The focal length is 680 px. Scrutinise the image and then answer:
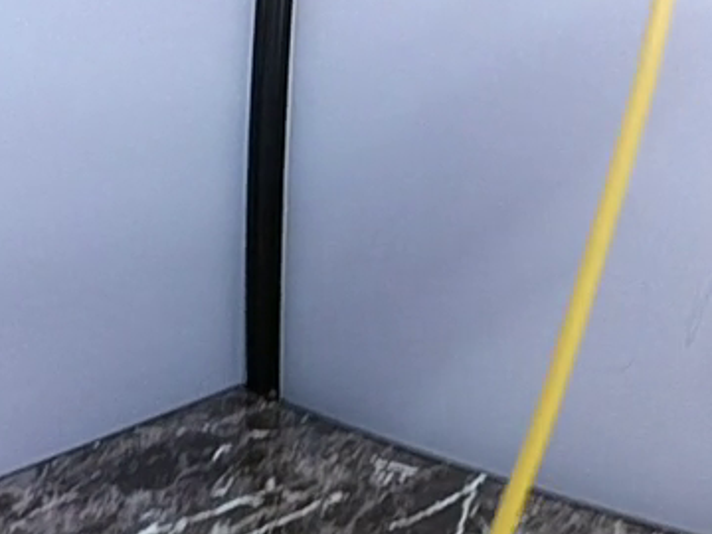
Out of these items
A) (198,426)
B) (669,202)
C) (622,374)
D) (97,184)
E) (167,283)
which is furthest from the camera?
(167,283)

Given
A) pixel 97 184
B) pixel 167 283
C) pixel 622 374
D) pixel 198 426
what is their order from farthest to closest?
1. pixel 167 283
2. pixel 198 426
3. pixel 97 184
4. pixel 622 374

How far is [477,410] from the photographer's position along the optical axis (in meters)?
0.634

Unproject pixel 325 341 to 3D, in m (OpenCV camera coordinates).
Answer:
(-0.034, 0.081, 0.737)

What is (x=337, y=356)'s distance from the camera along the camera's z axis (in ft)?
2.395

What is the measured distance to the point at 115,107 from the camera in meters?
0.585

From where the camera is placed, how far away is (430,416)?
668 millimetres

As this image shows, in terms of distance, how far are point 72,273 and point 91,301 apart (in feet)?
0.117

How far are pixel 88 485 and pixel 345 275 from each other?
336mm

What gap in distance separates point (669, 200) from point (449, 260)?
0.700 feet

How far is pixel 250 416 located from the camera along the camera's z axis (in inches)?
25.55

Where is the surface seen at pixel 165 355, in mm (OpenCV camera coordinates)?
(-197, 89, 677)

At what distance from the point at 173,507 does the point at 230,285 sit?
0.992ft

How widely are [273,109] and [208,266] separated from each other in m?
0.181

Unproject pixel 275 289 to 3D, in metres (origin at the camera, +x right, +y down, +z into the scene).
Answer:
(-0.091, 0.025, 0.765)

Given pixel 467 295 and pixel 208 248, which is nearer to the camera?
pixel 467 295

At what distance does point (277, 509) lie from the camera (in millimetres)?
492

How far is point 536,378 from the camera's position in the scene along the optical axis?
593 millimetres

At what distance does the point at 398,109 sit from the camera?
0.644m

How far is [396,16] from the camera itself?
0.629 meters

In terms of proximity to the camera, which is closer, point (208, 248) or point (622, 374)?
point (622, 374)

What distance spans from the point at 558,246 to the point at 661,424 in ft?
0.586

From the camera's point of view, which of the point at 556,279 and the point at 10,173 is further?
the point at 556,279
